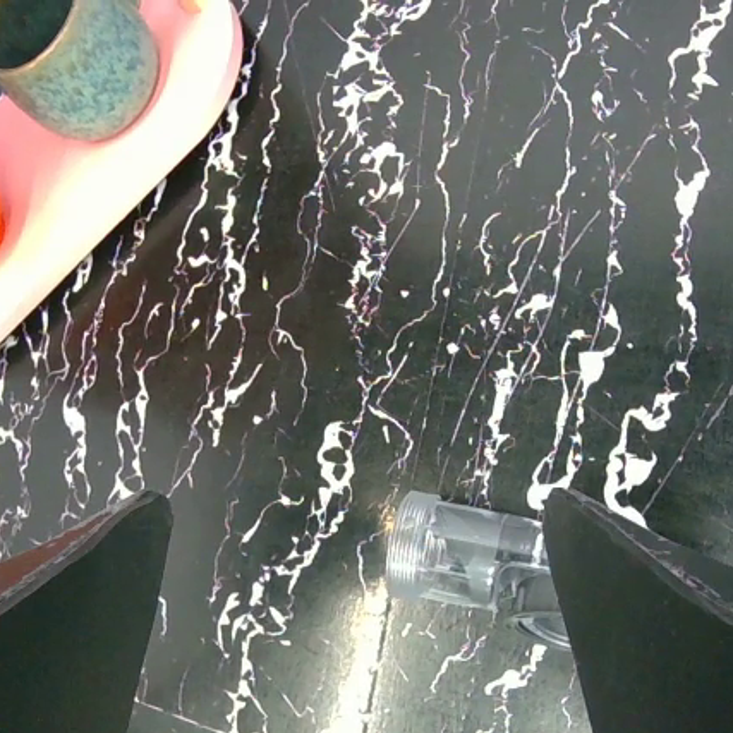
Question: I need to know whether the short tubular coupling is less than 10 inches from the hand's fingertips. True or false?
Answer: true

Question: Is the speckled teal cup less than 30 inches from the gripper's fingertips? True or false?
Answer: true

